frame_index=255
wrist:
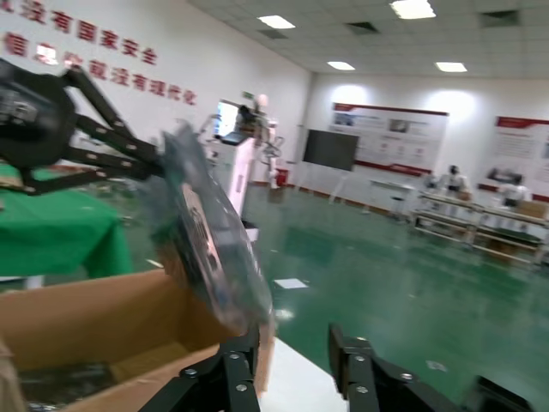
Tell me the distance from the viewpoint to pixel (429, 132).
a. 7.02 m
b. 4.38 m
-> a.
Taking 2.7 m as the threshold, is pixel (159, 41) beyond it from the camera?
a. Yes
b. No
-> a.
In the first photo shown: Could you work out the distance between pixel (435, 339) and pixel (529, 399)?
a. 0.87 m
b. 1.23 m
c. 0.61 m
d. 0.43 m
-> c.
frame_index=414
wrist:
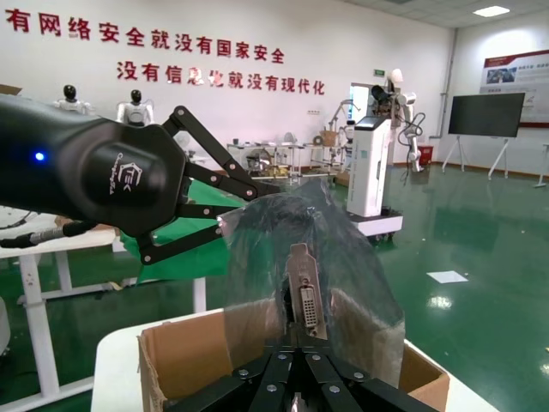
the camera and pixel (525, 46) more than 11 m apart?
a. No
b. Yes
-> a.
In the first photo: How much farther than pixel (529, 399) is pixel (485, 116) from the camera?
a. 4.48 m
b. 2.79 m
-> a.
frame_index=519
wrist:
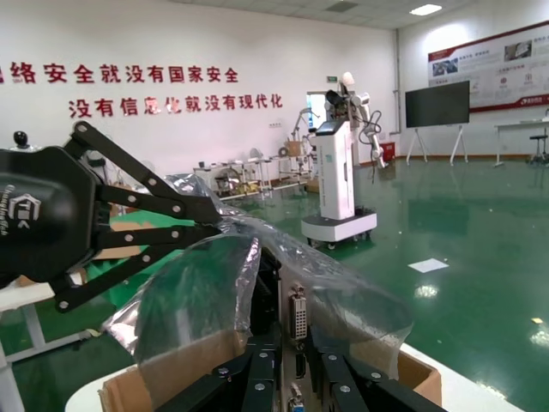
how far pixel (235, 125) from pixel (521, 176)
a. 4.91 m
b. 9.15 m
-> a.
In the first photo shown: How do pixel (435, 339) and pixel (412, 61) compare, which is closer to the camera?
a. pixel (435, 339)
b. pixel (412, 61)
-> a.
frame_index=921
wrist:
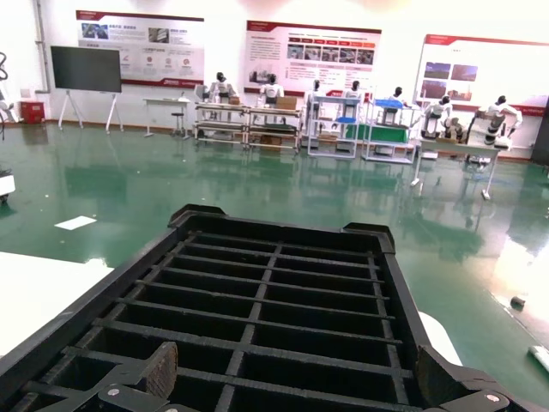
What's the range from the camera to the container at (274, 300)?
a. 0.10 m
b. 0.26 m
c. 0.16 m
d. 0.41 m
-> d.
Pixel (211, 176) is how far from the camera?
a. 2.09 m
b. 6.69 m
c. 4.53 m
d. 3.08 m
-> c.
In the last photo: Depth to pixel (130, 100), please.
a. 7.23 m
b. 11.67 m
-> a.
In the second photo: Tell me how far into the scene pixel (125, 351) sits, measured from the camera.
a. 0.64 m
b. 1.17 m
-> a.
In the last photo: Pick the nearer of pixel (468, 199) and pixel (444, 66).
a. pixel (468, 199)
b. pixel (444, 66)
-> a.
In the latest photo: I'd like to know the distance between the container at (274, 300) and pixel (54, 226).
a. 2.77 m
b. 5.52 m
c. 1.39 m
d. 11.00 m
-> a.
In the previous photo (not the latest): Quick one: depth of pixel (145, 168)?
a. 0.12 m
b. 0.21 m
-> b.
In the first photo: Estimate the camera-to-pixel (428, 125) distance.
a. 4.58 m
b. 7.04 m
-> b.
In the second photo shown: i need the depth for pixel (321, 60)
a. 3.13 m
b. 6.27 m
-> b.
